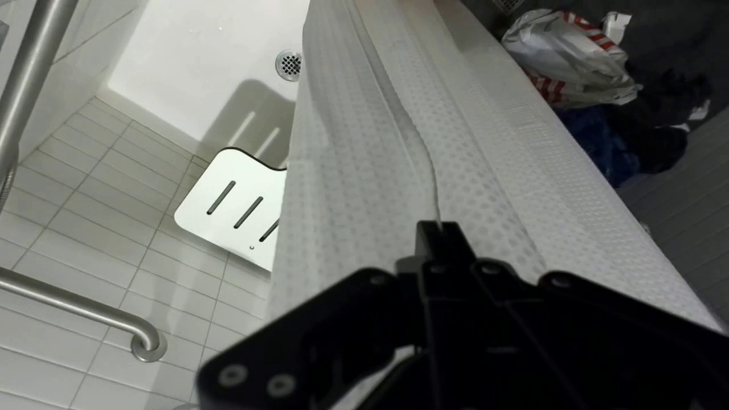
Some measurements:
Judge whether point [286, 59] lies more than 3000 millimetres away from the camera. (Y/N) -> N
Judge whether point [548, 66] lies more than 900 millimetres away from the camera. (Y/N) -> Y
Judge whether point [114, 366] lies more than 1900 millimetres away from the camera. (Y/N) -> N
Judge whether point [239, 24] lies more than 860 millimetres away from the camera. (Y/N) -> Y
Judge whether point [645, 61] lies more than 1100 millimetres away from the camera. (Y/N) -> Y
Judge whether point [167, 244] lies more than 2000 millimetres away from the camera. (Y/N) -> N
